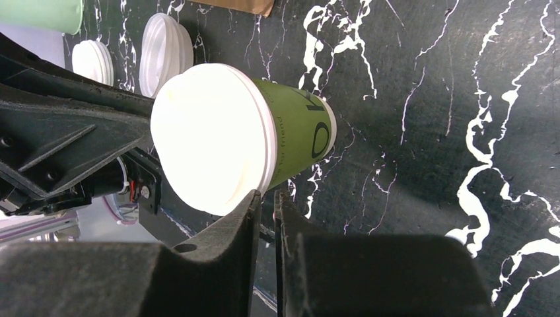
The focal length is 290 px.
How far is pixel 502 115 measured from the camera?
0.558 ft

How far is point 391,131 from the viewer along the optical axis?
0.211 metres

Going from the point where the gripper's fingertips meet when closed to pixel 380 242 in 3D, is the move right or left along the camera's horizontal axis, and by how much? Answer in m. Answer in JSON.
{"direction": "right", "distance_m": 0.019}

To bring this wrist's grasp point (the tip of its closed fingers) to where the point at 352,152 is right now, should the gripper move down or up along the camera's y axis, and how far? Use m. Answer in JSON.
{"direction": "up", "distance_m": 0.025}

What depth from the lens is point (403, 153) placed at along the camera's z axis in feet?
0.686

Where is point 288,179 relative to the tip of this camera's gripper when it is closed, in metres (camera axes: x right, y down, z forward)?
(0.016, 0.000, 0.128)

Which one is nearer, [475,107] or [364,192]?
[475,107]

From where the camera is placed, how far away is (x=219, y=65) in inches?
6.05

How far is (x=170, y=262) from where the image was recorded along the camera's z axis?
0.040 meters

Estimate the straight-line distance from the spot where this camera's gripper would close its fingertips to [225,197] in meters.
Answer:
0.024

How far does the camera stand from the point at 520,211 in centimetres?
17.3

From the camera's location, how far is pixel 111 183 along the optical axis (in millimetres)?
446

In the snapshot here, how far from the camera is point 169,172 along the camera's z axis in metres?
0.179

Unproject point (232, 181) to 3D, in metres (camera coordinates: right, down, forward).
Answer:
(-0.026, 0.011, 0.153)

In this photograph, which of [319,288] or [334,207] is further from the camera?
[334,207]

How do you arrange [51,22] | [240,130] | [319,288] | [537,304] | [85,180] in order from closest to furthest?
1. [319,288]
2. [240,130]
3. [537,304]
4. [85,180]
5. [51,22]

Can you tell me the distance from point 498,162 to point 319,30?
0.159m

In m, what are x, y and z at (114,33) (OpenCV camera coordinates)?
(-0.253, -0.196, 0.433)

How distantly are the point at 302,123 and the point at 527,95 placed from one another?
0.129 m

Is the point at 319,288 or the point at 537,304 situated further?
the point at 537,304

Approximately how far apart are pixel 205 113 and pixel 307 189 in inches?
5.45

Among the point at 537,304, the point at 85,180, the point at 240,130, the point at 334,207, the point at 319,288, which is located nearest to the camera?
the point at 319,288

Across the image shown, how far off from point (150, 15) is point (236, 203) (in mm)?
336

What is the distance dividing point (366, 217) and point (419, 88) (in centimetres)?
10.7

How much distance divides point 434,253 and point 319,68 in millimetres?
224

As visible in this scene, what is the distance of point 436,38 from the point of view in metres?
0.184

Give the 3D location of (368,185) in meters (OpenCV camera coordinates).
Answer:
(0.071, 0.020, 0.229)
